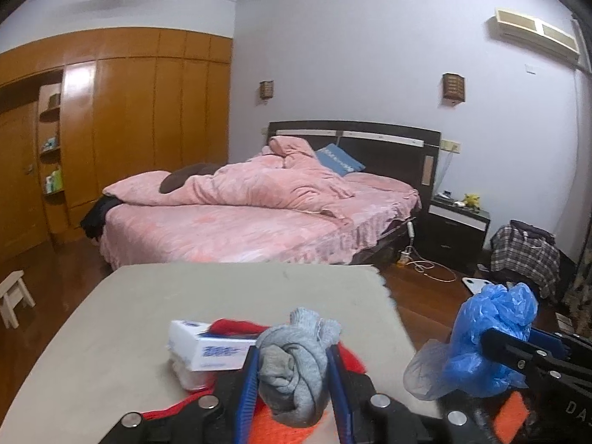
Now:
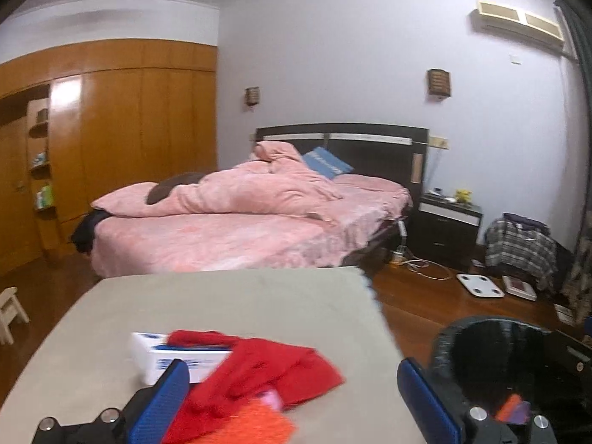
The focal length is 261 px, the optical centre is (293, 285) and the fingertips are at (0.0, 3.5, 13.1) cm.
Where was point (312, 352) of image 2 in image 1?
[340, 344]
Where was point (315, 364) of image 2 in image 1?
[343, 355]
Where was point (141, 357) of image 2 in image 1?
[184, 345]
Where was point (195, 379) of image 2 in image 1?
[237, 366]
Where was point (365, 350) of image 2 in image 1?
[385, 344]
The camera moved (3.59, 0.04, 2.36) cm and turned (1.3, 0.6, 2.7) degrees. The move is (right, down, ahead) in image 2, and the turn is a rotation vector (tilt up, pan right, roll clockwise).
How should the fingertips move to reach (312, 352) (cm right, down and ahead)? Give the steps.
Match in image 1: (340, 344)
Lens distortion: small
With the camera's turn undone = (340, 344) rotated by (-1.3, -0.6, -2.7) degrees = (340, 348)
Parallax in x = 340 - 312 = 28 px
Pixels from centre = 340 - 293 = 47 px
Depth = (focal length × move right - pixels from centre × move ahead) / parallax = (261 × 3.59 - 47 × 2.36) / 28 = (936.99 - 110.92) / 28 = 826.07 / 28 = 29.5 cm
Right of the camera ≈ 2.3 cm
Down from the camera ≈ 7.7 cm
Offset = (right, down, depth) - fingertips = (2.3, 7.7, 29.5) - (0.0, 3.5, 13.1) = (2.3, 4.2, 16.4) cm
Between the fingers? no
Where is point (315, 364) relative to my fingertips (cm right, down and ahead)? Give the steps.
Match in image 1: (343, 355)
Lens distortion: small
With the camera's turn undone = (343, 355) rotated by (-1.3, -0.6, -2.7) degrees = (344, 359)
Parallax in x = 344 - 315 = 29 px
Pixels from centre = 344 - 293 = 51 px
Depth = (focal length × move right - pixels from centre × move ahead) / parallax = (261 × 3.59 - 51 × 2.36) / 29 = (936.99 - 120.36) / 29 = 816.63 / 29 = 28.2 cm
Right of the camera ≈ 2.5 cm
Down from the camera ≈ 8.9 cm
Offset = (right, down, depth) - fingertips = (2.5, 8.9, 28.2) - (0.0, 3.5, 13.1) = (2.5, 5.4, 15.1) cm
Between the fingers? no
